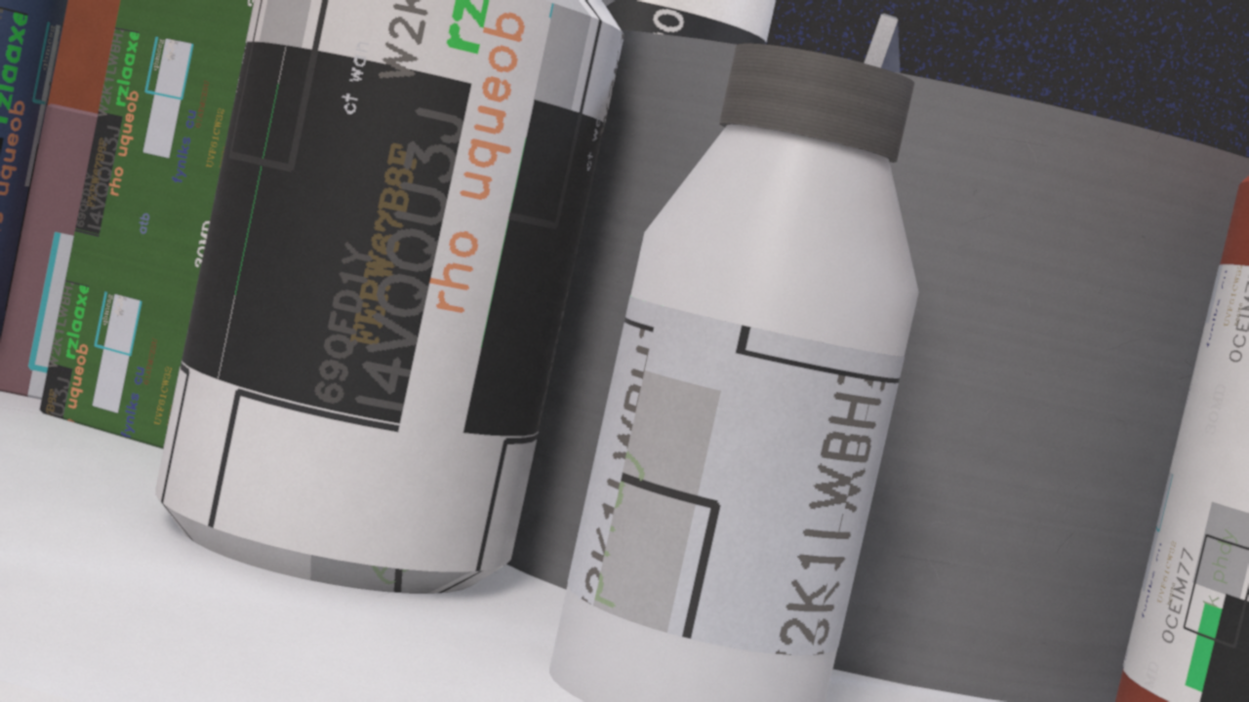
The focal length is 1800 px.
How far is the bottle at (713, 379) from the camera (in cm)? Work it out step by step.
True size ≈ 4.5 cm
Opposite edges: (617, 358), (889, 418)
Size in pixels = √((889 - 617)² + (418 - 358)²) = 279 px
Depth = focal length · true size / size in pixels = 1800 · 4.5 / 279 = 29.0 cm
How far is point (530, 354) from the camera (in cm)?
34.0
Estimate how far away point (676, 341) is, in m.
0.28
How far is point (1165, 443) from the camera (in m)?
0.36
